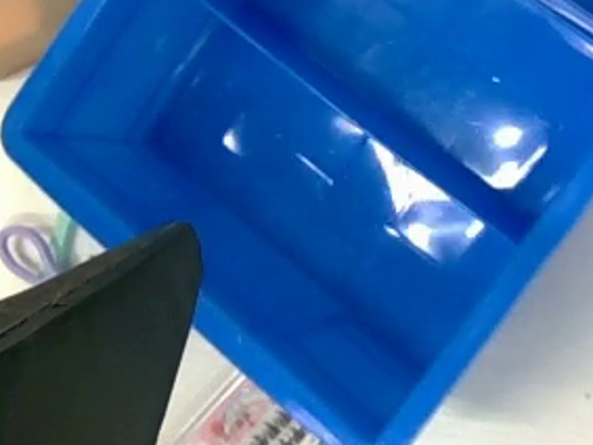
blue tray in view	True.
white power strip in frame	False.
